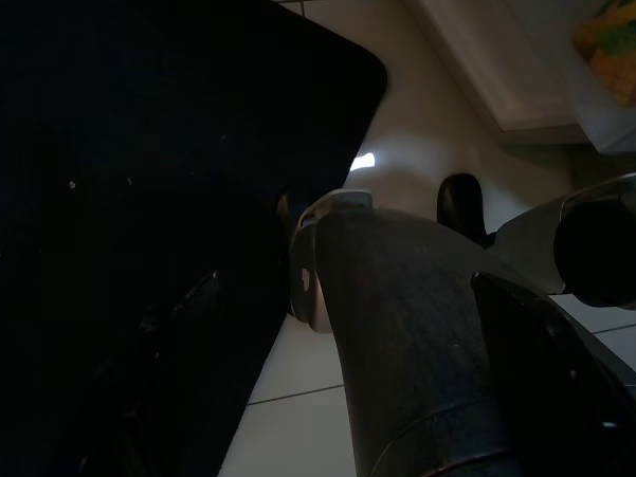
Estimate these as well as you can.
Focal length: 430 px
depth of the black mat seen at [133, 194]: 55.4 centimeters
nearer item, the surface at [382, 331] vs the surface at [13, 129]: The surface at [382, 331]
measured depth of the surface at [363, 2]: 57.0 centimeters
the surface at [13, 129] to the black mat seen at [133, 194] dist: 16.3 centimeters
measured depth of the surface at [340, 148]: 59.9 centimeters
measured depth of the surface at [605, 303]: 32.3 centimeters
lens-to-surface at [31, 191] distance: 53.2 centimeters
